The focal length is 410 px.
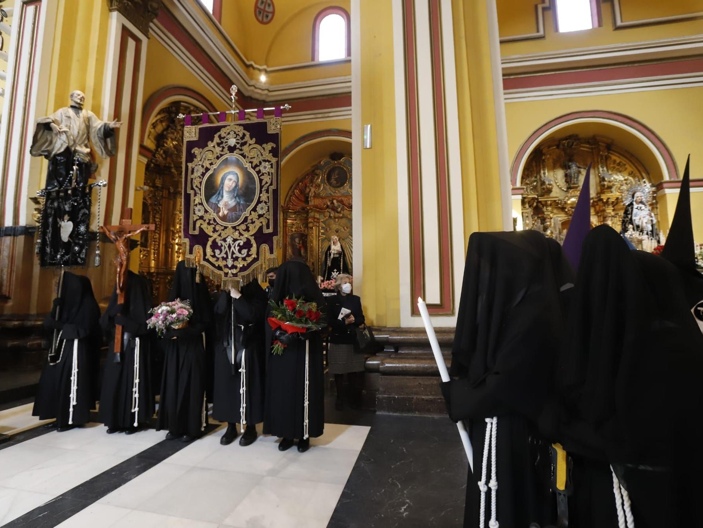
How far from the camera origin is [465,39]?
517 centimetres

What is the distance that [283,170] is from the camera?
1210 cm

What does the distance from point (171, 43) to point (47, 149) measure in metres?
4.00

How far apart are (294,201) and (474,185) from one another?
8.78 meters

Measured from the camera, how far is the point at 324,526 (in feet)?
6.96

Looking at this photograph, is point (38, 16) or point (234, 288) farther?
point (38, 16)

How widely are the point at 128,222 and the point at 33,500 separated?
246cm

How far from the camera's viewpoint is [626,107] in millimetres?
10426

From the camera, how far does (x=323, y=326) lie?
3.46 m

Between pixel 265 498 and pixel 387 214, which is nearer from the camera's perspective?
pixel 265 498

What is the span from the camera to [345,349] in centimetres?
443

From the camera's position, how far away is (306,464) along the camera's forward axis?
3.00 metres

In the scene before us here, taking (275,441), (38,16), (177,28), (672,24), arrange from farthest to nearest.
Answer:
(672,24), (177,28), (38,16), (275,441)

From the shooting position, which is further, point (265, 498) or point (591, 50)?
point (591, 50)

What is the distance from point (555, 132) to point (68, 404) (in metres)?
11.8

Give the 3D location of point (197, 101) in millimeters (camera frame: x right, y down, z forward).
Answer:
(-3583, -3782, 9631)

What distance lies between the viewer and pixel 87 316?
4.00 m

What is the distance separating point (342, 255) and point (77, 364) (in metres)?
8.69

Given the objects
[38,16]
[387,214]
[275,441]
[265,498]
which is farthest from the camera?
[38,16]

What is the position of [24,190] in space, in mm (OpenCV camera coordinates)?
(-4947, -1116, 6286)

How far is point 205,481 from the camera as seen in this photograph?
8.86ft

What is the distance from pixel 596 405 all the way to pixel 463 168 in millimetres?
3915

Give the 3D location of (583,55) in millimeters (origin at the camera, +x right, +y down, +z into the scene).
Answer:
(5939, -5340, 10477)
